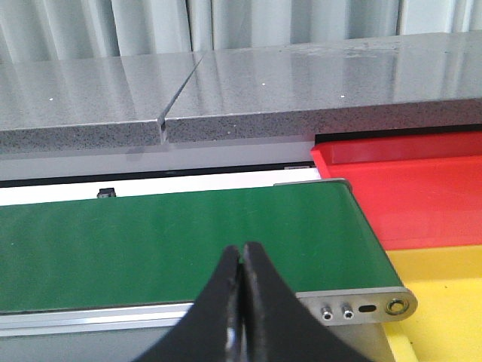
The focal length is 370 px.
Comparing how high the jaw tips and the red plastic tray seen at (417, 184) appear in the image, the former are lower.
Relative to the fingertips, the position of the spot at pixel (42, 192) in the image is higher.
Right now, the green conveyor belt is 213 mm from the gripper tips.
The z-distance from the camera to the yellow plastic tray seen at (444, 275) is 334 mm.
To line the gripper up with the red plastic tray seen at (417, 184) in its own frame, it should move 230 mm to the right and 117 mm down.
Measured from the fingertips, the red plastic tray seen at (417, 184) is 443 mm away.
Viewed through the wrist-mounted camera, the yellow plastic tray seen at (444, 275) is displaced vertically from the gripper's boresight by 132 mm down.
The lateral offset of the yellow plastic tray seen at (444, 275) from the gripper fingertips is 179 mm to the right.
